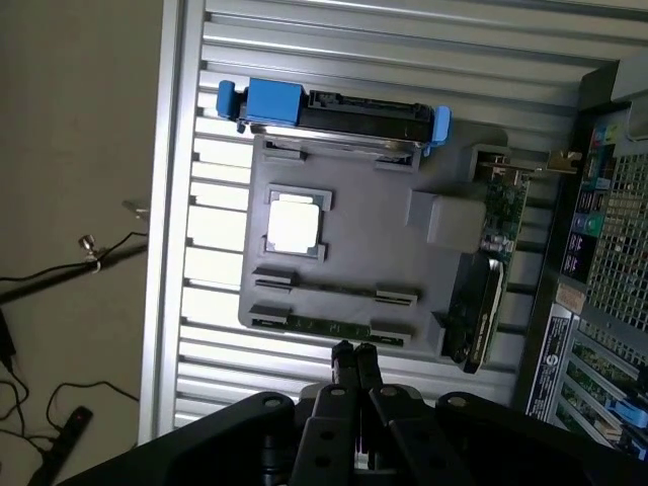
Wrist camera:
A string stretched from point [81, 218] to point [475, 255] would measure 1271 mm.
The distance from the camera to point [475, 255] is 305 mm.
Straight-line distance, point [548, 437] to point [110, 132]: 1344 mm.
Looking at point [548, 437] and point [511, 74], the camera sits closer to point [548, 437].
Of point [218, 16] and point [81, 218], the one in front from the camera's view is point [218, 16].
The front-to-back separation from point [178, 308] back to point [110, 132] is 789 mm.
